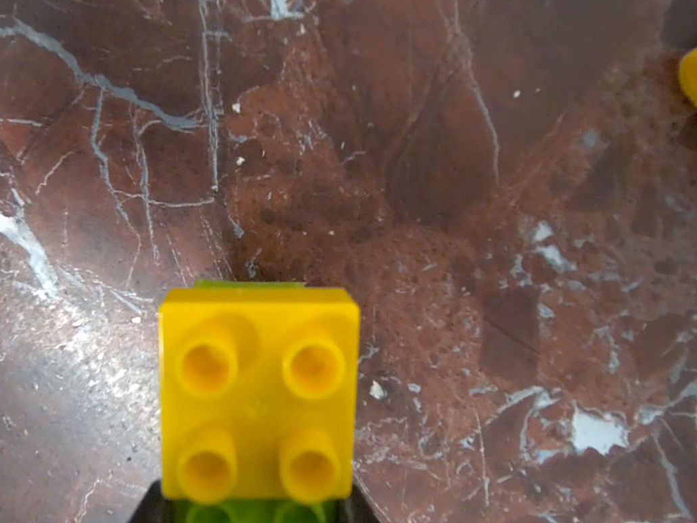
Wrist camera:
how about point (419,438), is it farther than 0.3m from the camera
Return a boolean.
False
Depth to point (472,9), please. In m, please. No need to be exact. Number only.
0.15
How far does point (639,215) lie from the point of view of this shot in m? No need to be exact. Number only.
0.17
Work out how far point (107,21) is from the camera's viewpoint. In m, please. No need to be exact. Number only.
0.13
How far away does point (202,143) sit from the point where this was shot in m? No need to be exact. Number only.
0.14
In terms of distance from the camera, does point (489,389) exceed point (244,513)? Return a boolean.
True
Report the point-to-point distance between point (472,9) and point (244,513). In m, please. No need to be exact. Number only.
0.14
